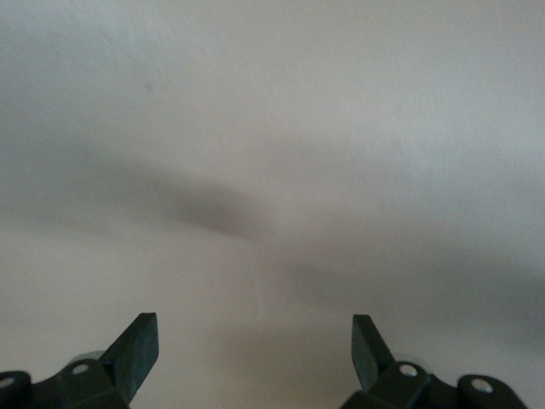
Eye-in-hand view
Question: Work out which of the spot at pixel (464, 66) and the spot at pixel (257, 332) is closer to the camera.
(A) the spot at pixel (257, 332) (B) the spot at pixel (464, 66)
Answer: B

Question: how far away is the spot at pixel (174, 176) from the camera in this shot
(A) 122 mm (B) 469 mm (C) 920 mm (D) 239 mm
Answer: D

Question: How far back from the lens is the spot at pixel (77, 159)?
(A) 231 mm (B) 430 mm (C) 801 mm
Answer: A

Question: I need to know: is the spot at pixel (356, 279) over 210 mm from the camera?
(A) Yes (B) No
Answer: A

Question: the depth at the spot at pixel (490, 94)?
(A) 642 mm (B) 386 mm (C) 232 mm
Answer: C

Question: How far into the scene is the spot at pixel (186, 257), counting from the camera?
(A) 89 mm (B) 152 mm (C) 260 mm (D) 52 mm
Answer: C

